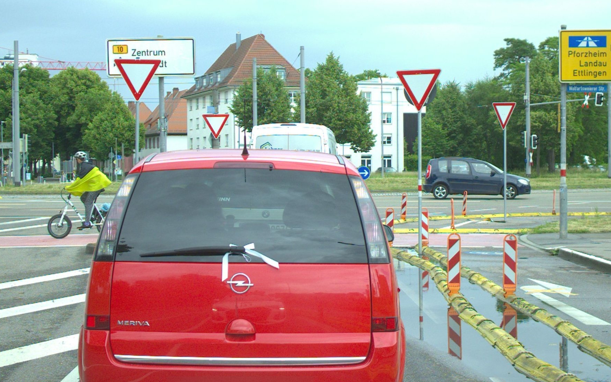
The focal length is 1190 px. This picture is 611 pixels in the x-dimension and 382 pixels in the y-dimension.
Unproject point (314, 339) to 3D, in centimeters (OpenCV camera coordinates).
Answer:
(4, 70, 561)

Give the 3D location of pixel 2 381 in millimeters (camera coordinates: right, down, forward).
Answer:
(-2169, 1354, 8505)

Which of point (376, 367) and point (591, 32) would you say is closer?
point (376, 367)

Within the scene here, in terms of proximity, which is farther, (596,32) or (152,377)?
(596,32)

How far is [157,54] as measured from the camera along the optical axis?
81.2ft

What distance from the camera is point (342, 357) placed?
564 cm

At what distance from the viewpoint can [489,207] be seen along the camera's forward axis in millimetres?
39244

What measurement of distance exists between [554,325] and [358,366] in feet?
20.9

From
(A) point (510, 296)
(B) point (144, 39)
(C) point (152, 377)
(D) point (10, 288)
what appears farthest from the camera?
(B) point (144, 39)

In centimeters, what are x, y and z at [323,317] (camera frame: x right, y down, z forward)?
(9, 59, 562)

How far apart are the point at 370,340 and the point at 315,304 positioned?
34 centimetres

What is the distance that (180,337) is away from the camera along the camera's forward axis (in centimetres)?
561

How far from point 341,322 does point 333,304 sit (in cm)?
9

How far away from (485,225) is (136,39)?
10.6m

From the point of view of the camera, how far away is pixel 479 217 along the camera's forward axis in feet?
111

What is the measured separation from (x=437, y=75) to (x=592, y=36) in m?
5.65

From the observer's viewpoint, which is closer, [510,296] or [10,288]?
[510,296]

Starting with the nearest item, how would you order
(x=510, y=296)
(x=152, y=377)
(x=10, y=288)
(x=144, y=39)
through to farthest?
1. (x=152, y=377)
2. (x=510, y=296)
3. (x=10, y=288)
4. (x=144, y=39)

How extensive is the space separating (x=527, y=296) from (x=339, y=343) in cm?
905

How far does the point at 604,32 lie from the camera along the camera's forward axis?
24882 mm

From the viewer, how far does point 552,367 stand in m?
8.89

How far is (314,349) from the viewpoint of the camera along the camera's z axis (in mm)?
5624

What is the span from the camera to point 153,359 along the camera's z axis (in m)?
5.60
